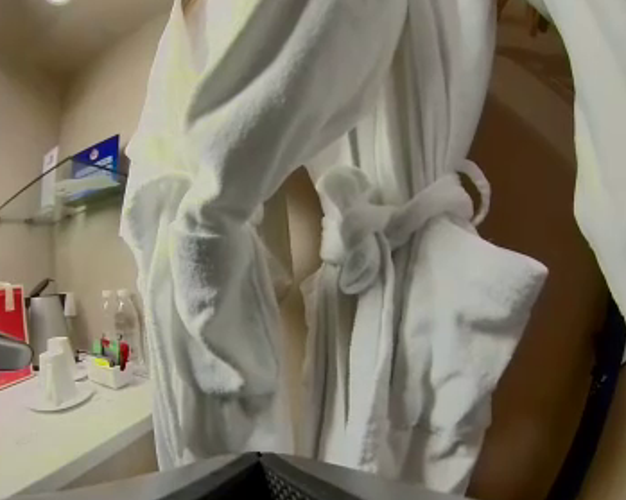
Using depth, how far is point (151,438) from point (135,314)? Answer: 374 mm
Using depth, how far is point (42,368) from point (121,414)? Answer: 203 mm
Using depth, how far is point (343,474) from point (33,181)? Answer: 1187 mm
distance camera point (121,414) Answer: 327 mm
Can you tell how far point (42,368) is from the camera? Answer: 325 mm
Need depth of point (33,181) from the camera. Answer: 662 mm
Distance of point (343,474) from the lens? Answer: 75 mm
